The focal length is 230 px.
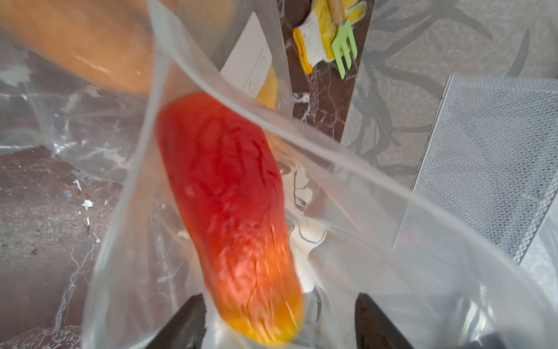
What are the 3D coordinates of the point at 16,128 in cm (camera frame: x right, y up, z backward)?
(-22.8, 3.8, -20.2)

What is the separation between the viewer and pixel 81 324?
0.288 m

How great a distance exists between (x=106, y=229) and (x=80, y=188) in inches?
2.20

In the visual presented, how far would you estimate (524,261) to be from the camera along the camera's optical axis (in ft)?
1.448

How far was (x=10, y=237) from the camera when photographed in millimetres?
220

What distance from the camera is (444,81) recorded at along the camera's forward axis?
514 millimetres

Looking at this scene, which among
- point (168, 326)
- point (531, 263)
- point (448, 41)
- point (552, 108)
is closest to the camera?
point (168, 326)

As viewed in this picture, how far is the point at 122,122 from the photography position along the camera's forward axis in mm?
255

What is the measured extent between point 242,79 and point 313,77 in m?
0.282

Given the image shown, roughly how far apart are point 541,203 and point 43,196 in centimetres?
69.9

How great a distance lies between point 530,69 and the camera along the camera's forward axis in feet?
1.400

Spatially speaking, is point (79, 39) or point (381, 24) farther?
point (381, 24)

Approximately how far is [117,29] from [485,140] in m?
0.607

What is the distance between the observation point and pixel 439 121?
425 millimetres

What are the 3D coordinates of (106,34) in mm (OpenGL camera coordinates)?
(-131, 99, -176)

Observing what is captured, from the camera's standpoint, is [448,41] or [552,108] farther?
[448,41]

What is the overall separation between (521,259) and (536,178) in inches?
5.80

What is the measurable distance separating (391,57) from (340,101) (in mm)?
180

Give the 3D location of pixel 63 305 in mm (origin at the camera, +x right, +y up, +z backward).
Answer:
(-249, -141, -267)

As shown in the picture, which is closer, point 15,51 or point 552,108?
point 15,51

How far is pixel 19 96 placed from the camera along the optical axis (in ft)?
0.649

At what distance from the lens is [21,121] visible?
203 millimetres

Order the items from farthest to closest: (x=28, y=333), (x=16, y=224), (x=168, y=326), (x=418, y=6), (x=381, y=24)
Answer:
(x=381, y=24) > (x=418, y=6) > (x=28, y=333) > (x=16, y=224) > (x=168, y=326)
